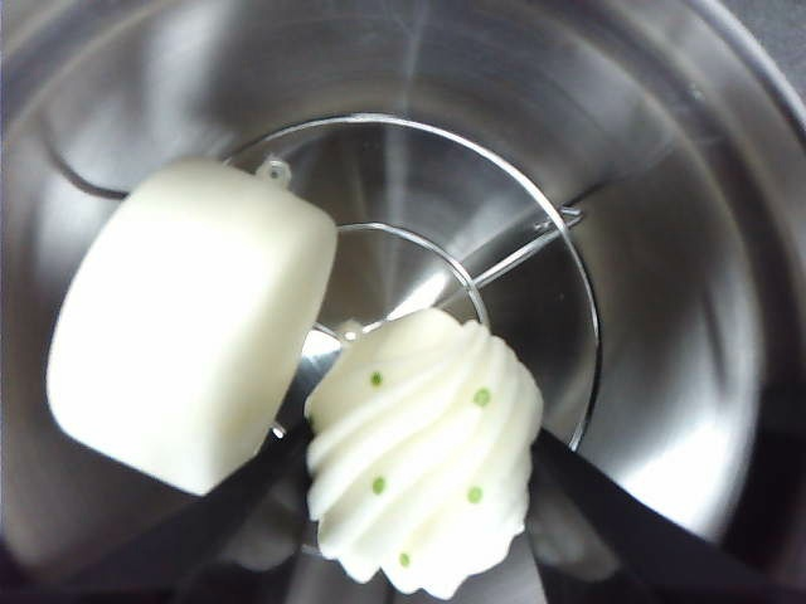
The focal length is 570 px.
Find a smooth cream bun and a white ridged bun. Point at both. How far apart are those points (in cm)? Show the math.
Smooth cream bun: at (189, 322), depth ≈ 9.2 cm
White ridged bun: at (422, 453), depth ≈ 10.8 cm
Gap in the image plane ≈ 4.6 cm
Depth gap = 10.8 - 9.2 = 1.6 cm
Total distance = √(gap in the image plane² + depth gap²) = √(4.6² + 1.6²) = 4.9 cm
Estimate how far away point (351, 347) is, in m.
0.121
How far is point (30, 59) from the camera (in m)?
0.109
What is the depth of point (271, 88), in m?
0.134
